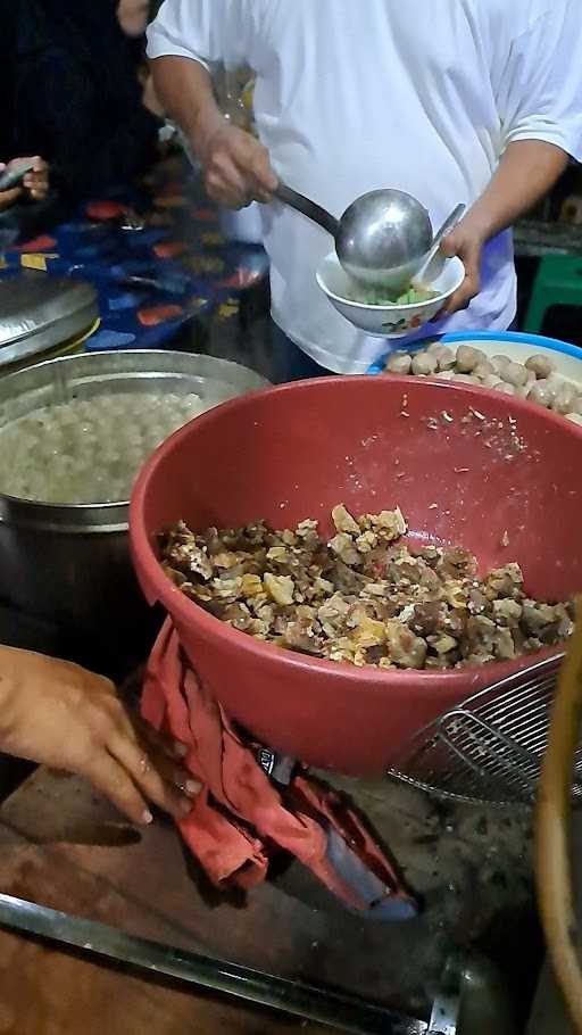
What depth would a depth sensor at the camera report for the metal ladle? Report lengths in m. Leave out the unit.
1.43
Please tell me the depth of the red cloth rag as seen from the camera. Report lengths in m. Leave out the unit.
1.13
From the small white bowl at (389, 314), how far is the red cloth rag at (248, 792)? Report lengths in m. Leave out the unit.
0.54
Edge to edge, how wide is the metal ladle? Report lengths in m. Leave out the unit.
0.10
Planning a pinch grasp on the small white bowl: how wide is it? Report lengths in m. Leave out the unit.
0.14
